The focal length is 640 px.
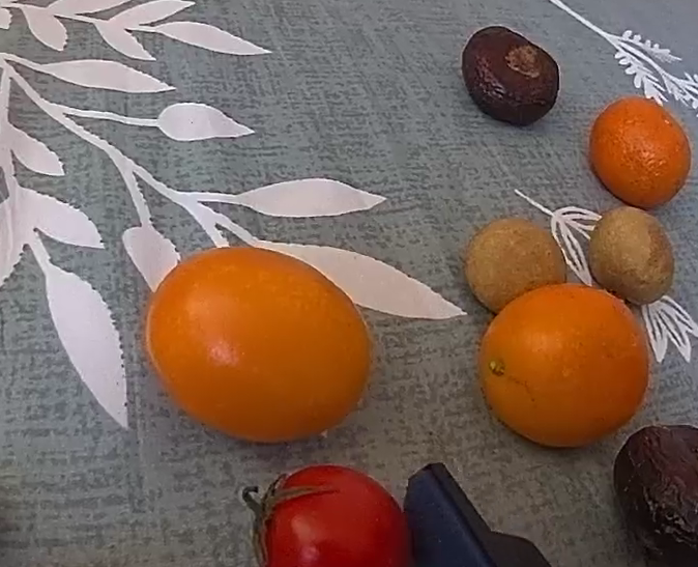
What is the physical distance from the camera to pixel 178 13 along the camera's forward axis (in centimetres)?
22.8

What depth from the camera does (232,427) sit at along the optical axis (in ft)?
0.377

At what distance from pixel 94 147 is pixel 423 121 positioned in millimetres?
110

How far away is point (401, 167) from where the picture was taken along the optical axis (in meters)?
0.197

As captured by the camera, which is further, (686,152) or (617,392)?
(686,152)

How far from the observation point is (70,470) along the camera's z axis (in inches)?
4.44

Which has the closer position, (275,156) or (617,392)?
(617,392)

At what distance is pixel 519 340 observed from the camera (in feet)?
0.445

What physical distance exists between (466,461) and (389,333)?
3.7 cm

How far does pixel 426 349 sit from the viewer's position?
6.11 inches

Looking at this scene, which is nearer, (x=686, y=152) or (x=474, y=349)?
(x=474, y=349)

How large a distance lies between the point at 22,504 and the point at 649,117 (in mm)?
218

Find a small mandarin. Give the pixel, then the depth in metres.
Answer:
[639,149], 0.199 metres

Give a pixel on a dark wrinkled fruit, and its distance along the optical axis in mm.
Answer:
(688, 502), 110 mm

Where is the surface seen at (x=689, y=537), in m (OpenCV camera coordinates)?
(0.071, 0.048, 0.108)

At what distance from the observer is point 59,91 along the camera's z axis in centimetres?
18.7

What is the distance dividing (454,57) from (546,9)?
3.92 inches

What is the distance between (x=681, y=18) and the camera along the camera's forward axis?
1.218ft

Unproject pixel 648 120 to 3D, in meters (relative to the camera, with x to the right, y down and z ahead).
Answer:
(0.107, -0.055, 0.201)
